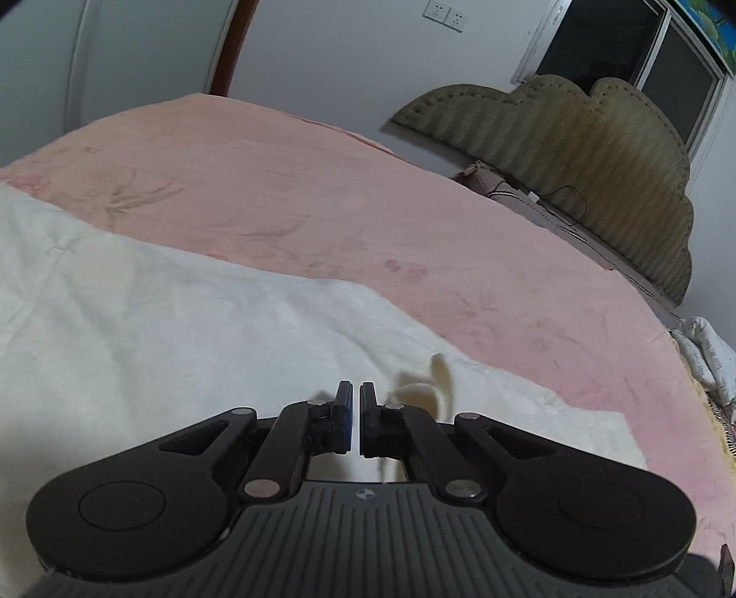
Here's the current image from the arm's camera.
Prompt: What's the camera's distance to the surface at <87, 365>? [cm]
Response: 13.2 cm

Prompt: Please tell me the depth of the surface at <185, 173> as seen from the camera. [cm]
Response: 28.8 cm

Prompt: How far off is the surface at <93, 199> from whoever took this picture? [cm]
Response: 21.0 cm

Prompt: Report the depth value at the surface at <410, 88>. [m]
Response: 1.145 m

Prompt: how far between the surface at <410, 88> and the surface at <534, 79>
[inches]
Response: 20.6 in

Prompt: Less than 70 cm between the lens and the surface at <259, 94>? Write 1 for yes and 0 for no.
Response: 0

